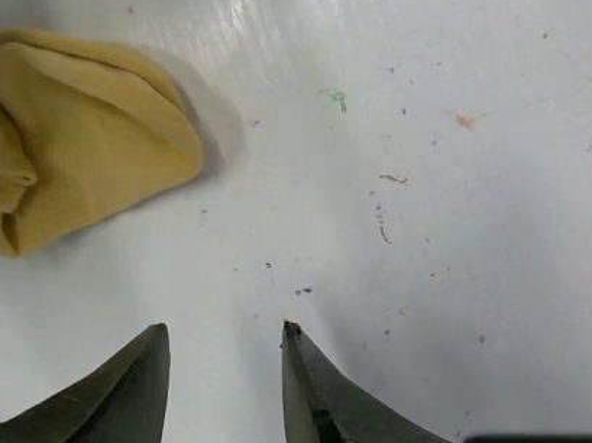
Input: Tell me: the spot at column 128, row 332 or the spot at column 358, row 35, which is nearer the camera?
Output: The spot at column 358, row 35.
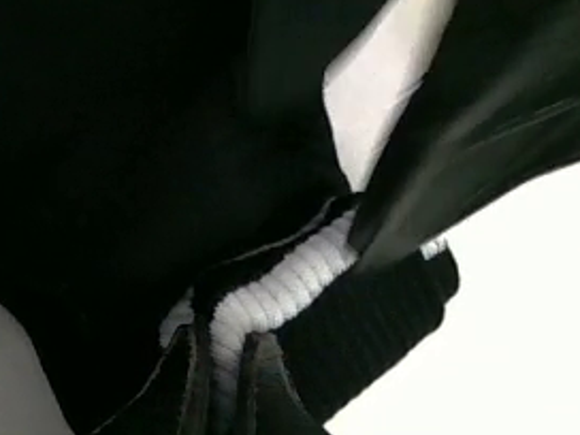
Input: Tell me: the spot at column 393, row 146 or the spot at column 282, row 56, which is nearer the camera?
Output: The spot at column 393, row 146.
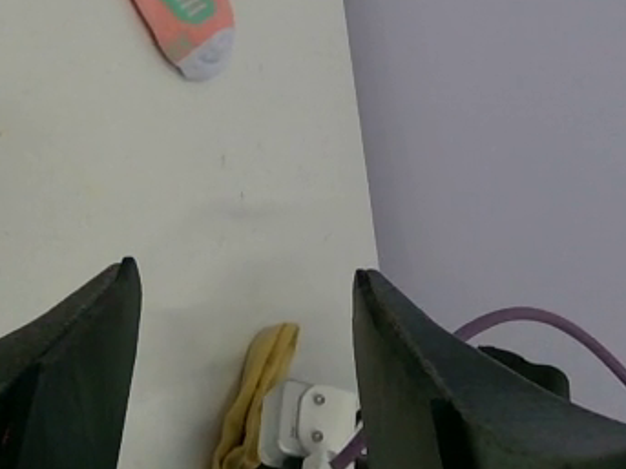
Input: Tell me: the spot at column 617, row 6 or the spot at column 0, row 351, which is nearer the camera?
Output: The spot at column 0, row 351.
